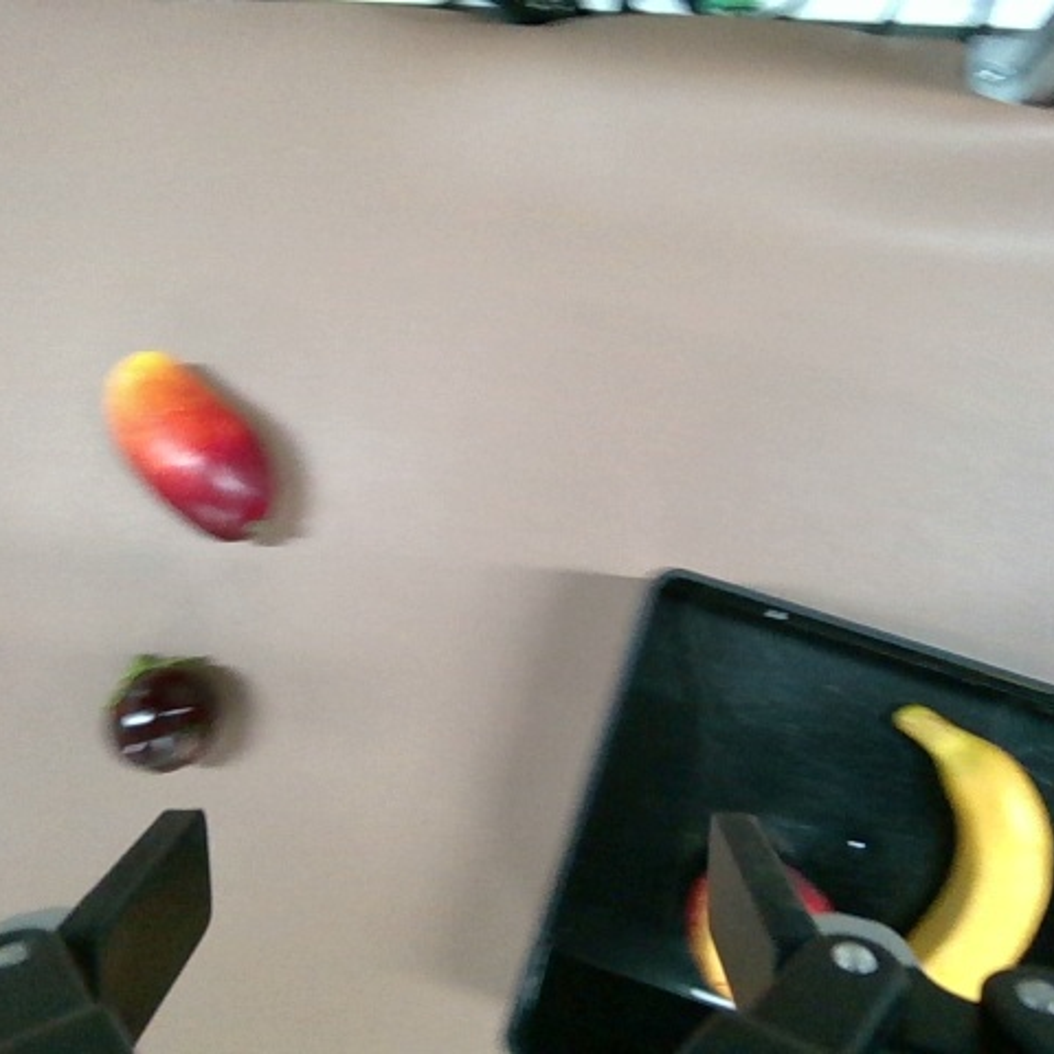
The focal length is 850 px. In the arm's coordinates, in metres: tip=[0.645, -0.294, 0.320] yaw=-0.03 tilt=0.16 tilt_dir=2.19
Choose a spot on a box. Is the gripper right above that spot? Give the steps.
Box: pixel (771, 734)
Going straight down, the gripper lands at: (551, 665)
Gap right in the picture ~ 0.122 m
Gap up in the picture ~ -0.040 m
Picture right, in the arm's axes = (cos(yaw), sin(yaw)) = (cos(-0.03), sin(-0.03)) = (1.000, -0.030)
Picture up, in the arm's axes = (-sin(yaw), cos(yaw)) = (0.030, 1.000)
Move = gap right * picture right + gap up * picture up = 0.122 * (1.000, -0.030) + (-0.040) * (0.030, 1.000) = (0.121, -0.044) m
Target = tip + move = (0.645, -0.294) + (0.121, -0.044) = (0.766, -0.338) m
Distance to move = sqrt(0.121**2 + (-0.044)**2) = 0.129 m
Lined up (within 0.02 m)? 0.129 >= 0.02, so no
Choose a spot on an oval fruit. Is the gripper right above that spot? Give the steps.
Oval fruit: pixel (194, 444)
Going straight down, the gripper lands at: (551, 665)
Gap right in the picture ~ -0.184 m
Gap up in the picture ~ 0.126 m
Picture right, in the arm's axes = (cos(yaw), sin(yaw)) = (cos(-0.03), sin(-0.03)) = (1.000, -0.030)
Picture up, in the arm's axes = (-sin(yaw), cos(yaw)) = (0.030, 1.000)
Move = gap right * picture right + gap up * picture up = -0.184 * (1.000, -0.030) + 0.126 * (0.030, 1.000) = (-0.180, 0.132) m
Target = tip + move = (0.645, -0.294) + (-0.180, 0.132) = (0.465, -0.162) m
Distance to move = sqrt((-0.180)**2 + 0.132**2) = 0.223 m
Lined up (within 0.02 m)? 0.223 >= 0.02, so no
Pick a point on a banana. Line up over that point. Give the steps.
Banana: pixel (989, 848)
Going straight down, the gripper lands at: (551, 665)
Gap right in the picture ~ 0.223 m
Gap up in the picture ~ -0.092 m
Picture right, in the arm's axes = (cos(yaw), sin(yaw)) = (cos(-0.03), sin(-0.03)) = (1.000, -0.030)
Picture up, in the arm's axes = (-sin(yaw), cos(yaw)) = (0.030, 1.000)
Move = gap right * picture right + gap up * picture up = 0.223 * (1.000, -0.030) + (-0.092) * (0.030, 1.000) = (0.220, -0.099) m
Target = tip + move = (0.645, -0.294) + (0.220, -0.099) = (0.865, -0.393) m
Distance to move = sqrt(0.220**2 + (-0.099)**2) = 0.241 m
Lined up before moving (within 0.02 m)? 0.241 >= 0.02, so no
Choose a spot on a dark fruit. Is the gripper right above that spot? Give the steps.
Dark fruit: pixel (161, 716)
Going straight down, the gripper lands at: (551, 665)
Gap right in the picture ~ -0.209 m
Gap up in the picture ~ -0.020 m
Picture right, in the arm's axes = (cos(yaw), sin(yaw)) = (cos(-0.03), sin(-0.03)) = (1.000, -0.030)
Picture up, in the arm's axes = (-sin(yaw), cos(yaw)) = (0.030, 1.000)
Move = gap right * picture right + gap up * picture up = -0.209 * (1.000, -0.030) + (-0.020) * (0.030, 1.000) = (-0.210, -0.014) m
Target = tip + move = (0.645, -0.294) + (-0.210, -0.014) = (0.435, -0.308) m
Distance to move = sqrt((-0.210)**2 + (-0.014)**2) = 0.210 m
Lined up (within 0.02 m)? 0.210 >= 0.02, so no
